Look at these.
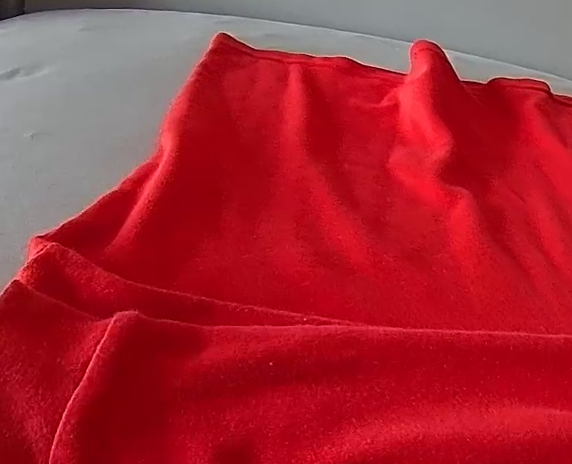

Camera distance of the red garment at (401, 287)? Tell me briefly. Close to 236 mm.
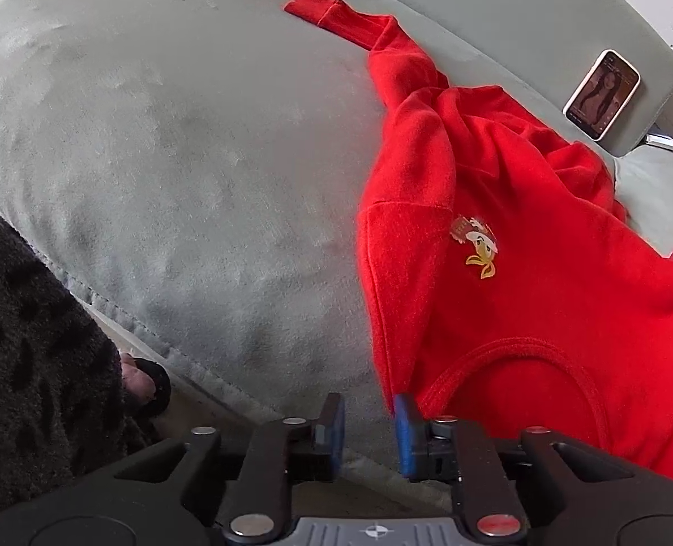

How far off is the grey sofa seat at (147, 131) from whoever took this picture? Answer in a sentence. I'd say 211 mm.
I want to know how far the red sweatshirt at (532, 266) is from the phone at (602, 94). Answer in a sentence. That's roughly 496 mm.
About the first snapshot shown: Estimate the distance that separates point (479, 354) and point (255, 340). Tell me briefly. Looks like 69 mm.
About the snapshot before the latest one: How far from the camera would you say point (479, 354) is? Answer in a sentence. The camera is 179 mm from point (479, 354).
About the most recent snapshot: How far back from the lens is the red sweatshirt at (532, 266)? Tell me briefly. About 274 mm from the camera.
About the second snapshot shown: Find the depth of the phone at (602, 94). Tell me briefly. About 545 mm from the camera.
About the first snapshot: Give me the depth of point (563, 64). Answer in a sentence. I'd say 589 mm.
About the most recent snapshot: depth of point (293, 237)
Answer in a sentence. The camera is 215 mm from point (293, 237).
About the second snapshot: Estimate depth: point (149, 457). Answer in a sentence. I'd estimate 80 mm.
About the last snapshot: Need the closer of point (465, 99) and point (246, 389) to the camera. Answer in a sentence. Point (246, 389) is closest.
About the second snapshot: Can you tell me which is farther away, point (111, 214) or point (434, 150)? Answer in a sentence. Point (434, 150) is further away.
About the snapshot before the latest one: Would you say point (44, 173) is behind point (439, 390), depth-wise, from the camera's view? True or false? true
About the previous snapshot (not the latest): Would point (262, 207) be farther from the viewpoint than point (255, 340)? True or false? true
